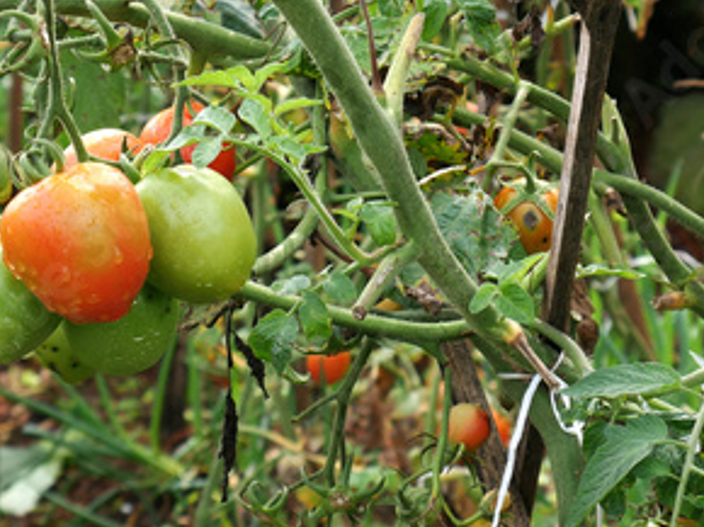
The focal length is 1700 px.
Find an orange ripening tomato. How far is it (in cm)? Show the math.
Pixel: (78, 241)
Edge pixels: (52, 176), (110, 319)
Span in the image = √((110 − 52)² + (319 − 176)²) = 154 px
True span ≈ 5.6 cm
Depth = focal length × true span ÷ span in the image = 1700 × 5.6 ÷ 154 = 61.8 cm
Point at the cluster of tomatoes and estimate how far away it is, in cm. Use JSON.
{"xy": [100, 263], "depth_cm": 61.4}
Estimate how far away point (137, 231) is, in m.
0.62
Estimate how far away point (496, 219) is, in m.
0.72
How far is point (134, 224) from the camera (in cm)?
62.1
